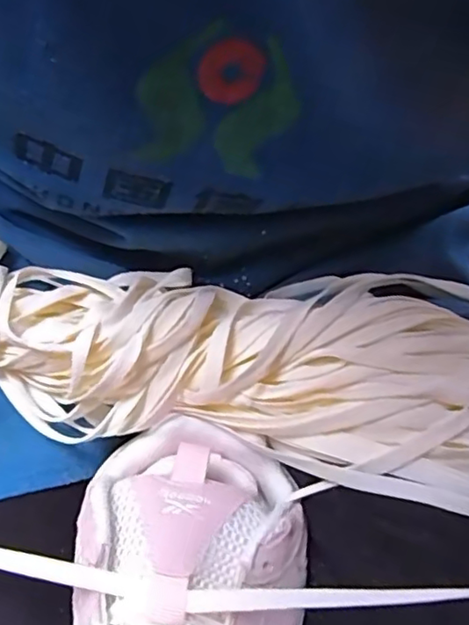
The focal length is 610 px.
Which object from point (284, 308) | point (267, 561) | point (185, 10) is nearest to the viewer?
point (185, 10)

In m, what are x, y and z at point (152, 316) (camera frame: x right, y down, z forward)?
(-0.040, 0.003, 0.288)

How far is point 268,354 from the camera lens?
0.941ft

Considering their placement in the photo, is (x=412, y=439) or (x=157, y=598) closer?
(x=157, y=598)

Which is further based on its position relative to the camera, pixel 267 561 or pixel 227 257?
pixel 227 257

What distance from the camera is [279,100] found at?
248mm

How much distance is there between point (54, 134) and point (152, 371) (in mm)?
115

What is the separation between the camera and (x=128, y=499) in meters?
0.26

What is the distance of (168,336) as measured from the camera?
0.952 feet

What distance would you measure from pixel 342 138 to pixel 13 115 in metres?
0.13

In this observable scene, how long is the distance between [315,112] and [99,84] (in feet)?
0.28

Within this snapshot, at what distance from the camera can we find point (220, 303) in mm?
309

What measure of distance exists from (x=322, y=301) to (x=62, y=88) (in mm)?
153

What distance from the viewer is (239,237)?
0.31 m

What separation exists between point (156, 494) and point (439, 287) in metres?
0.19

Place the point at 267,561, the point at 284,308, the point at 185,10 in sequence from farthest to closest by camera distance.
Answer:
the point at 284,308 → the point at 267,561 → the point at 185,10

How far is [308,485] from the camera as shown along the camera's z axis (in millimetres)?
291

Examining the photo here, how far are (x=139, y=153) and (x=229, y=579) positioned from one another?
0.17 meters

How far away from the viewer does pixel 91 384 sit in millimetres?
279

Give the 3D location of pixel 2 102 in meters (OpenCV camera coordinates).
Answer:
(-0.091, -0.081, 0.235)

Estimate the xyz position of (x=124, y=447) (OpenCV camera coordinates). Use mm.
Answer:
(-57, 70, 306)

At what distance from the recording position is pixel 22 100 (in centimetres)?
23.1
